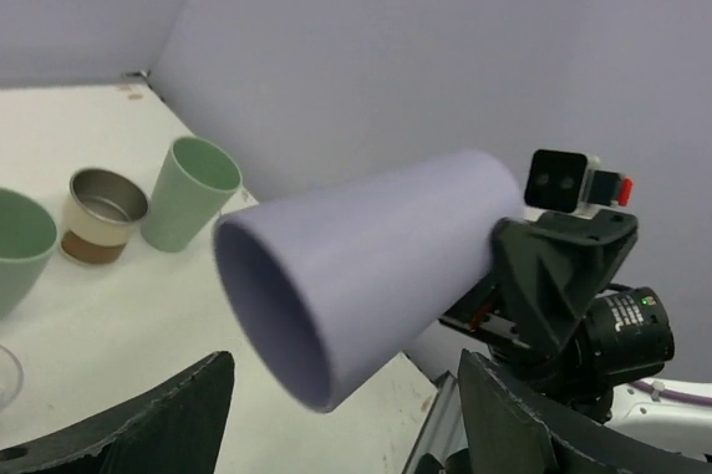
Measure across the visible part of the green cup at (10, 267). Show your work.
True size ≈ 10.5 cm
Opposite edges: (10, 190), (10, 311)
Size in the image = 311 - 190 = 121 px
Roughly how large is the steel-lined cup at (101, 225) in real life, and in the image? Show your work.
True size ≈ 10.0 cm
Opposite edges: (93, 263), (114, 173)
Size in the image = √((114 - 93)² + (263 - 173)²) = 92 px
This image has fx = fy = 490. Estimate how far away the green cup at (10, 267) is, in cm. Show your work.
Distance = focal length · true size / size in the image = 490 · 10.5 / 121 = 42.5 cm
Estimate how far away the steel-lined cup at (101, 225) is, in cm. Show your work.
Distance = focal length · true size / size in the image = 490 · 10.0 / 92 = 53.3 cm
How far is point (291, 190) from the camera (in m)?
0.83
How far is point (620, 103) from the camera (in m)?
0.60
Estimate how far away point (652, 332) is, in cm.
33.1
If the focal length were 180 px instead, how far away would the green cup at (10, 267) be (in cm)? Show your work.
Distance = focal length · true size / size in the image = 180 · 10.5 / 121 = 15.6 cm
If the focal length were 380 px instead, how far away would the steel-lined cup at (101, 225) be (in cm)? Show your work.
Distance = focal length · true size / size in the image = 380 · 10.0 / 92 = 41.3 cm
